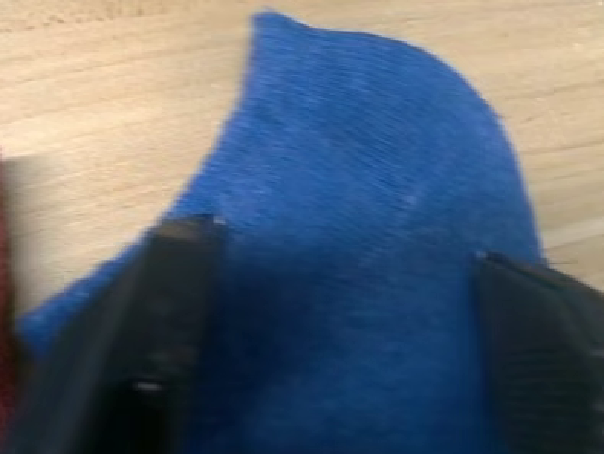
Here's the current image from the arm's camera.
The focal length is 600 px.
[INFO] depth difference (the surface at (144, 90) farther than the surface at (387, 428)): 1.8 inches.
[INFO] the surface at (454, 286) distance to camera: 4.1 inches.
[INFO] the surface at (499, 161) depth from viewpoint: 4.6 inches.
